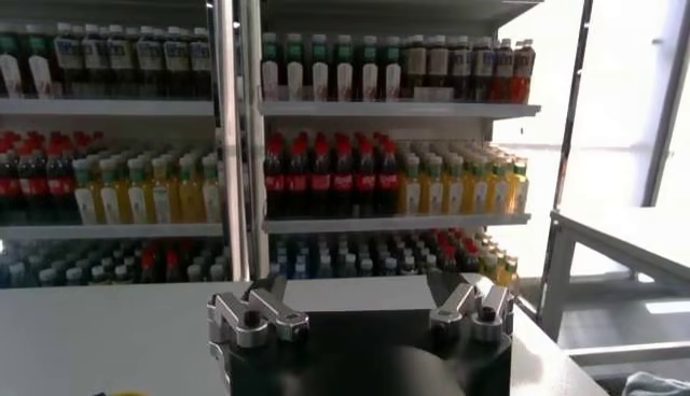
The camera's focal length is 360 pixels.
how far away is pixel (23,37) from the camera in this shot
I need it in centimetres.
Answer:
95.6 cm.
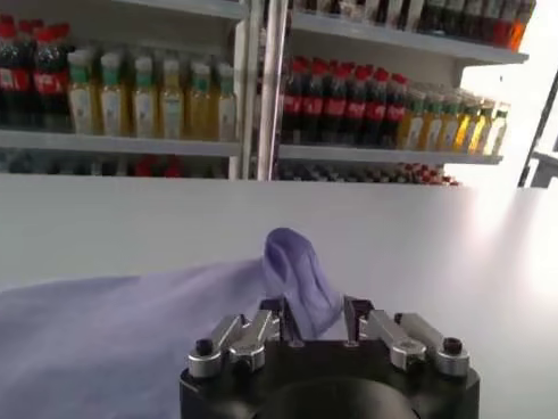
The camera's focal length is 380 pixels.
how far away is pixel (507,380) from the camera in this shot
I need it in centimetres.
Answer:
25.1 cm.
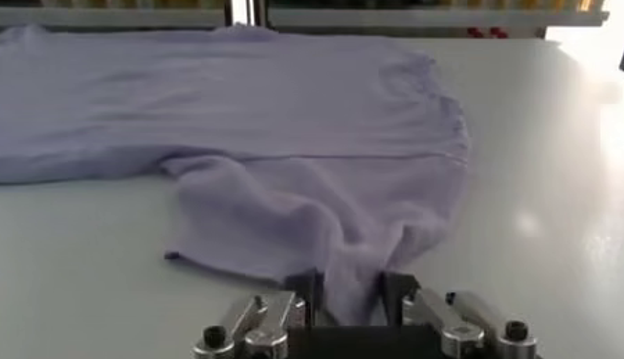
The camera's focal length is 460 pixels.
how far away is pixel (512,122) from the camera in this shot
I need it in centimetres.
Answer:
40.2 cm.
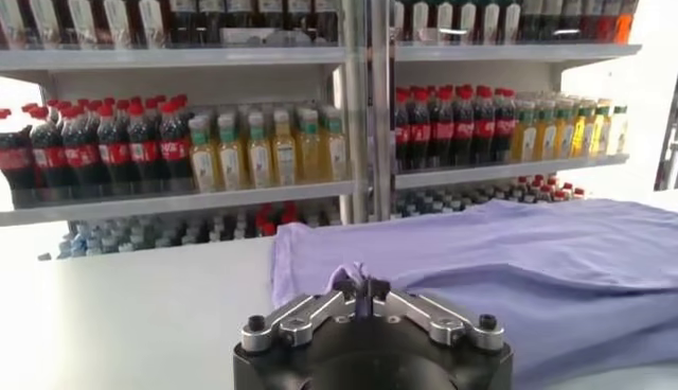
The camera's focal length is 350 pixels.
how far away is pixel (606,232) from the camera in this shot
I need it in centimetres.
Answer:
42.1 cm.
